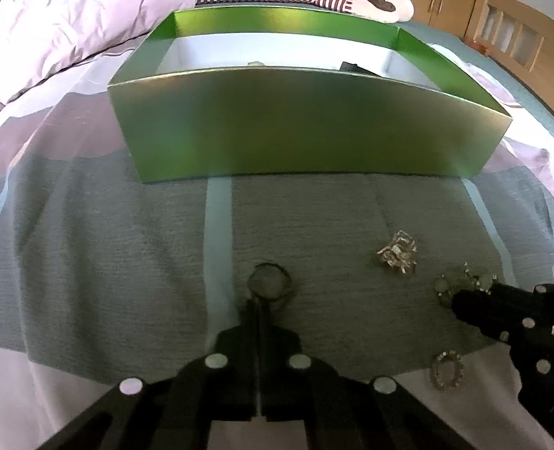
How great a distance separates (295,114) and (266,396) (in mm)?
126

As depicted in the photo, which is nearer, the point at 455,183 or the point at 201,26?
the point at 455,183

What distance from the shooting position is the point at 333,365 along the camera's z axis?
4.26 inches

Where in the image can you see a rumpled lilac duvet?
[56,33]

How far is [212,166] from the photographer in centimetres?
15.6

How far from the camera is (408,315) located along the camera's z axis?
12.5 centimetres

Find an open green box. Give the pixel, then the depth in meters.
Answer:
[299,131], 0.143 meters

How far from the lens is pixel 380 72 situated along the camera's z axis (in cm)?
29.7

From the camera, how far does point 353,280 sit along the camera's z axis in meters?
0.13

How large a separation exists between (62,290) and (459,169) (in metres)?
0.29

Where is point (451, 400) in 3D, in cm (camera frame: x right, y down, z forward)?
(9.4, 8.8, 9.8)

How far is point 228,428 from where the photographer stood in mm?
88

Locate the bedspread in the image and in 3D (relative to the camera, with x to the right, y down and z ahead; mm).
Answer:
(100, 246), at (-98, 11, 129)

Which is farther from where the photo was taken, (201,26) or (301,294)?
(201,26)

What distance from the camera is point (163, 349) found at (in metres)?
0.10

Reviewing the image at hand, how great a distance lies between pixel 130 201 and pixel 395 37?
1.136ft

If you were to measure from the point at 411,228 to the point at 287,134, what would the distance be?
95 millimetres

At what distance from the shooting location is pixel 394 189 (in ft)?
0.58

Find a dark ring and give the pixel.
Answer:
(271, 286)

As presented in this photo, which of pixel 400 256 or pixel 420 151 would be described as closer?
pixel 400 256

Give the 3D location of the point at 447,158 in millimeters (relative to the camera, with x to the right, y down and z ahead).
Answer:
(129, -51, 172)
